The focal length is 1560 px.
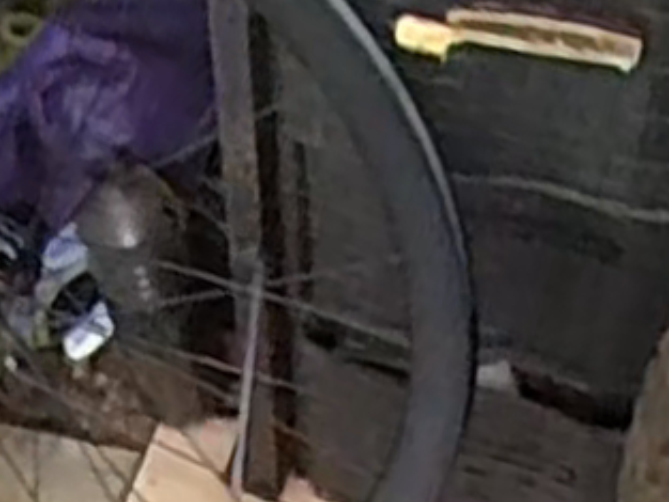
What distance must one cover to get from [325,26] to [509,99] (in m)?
0.10

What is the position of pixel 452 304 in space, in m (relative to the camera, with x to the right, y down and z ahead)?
(0.065, 0.030, 0.877)

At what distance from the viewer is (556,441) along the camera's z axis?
3.511ft

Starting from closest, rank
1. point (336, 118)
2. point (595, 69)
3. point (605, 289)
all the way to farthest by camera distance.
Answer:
point (595, 69), point (336, 118), point (605, 289)

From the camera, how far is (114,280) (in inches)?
46.51

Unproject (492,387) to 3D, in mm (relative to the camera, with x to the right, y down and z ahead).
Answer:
(105, 91, 1052)

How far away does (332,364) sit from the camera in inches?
42.14

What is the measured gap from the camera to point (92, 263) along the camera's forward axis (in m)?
1.18

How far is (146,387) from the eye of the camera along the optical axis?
51.75 inches

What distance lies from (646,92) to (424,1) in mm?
120

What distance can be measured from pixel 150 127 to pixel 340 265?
0.604 feet

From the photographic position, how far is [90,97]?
1.08m

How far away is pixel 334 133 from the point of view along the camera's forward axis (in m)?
0.89

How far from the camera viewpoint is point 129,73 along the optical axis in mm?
1065

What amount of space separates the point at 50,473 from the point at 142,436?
122 millimetres

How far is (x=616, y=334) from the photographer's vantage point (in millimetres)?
1005

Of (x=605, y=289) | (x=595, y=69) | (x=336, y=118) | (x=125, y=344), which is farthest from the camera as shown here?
(x=125, y=344)

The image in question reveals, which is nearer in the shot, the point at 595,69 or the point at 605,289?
the point at 595,69

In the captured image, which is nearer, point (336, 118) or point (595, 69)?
point (595, 69)

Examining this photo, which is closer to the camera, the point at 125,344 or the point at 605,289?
the point at 605,289

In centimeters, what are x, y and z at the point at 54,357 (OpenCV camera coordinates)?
(-23.6, 9.0, 130.6)

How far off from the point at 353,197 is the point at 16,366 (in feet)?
1.55

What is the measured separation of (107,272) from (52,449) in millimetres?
146
